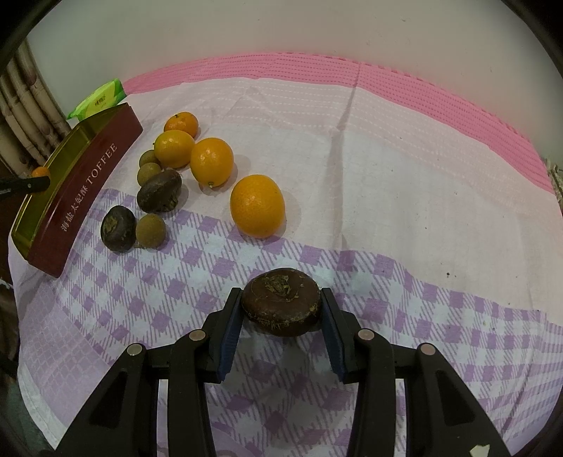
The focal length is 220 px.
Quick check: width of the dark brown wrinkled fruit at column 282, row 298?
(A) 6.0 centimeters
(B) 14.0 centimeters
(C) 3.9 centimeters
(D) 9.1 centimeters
(C)
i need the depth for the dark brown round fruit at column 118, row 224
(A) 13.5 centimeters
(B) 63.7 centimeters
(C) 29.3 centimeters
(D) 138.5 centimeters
(A)
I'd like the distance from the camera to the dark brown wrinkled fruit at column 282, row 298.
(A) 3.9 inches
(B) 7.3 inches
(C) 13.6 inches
(A)
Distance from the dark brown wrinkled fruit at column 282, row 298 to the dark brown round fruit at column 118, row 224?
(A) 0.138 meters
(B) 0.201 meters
(A)
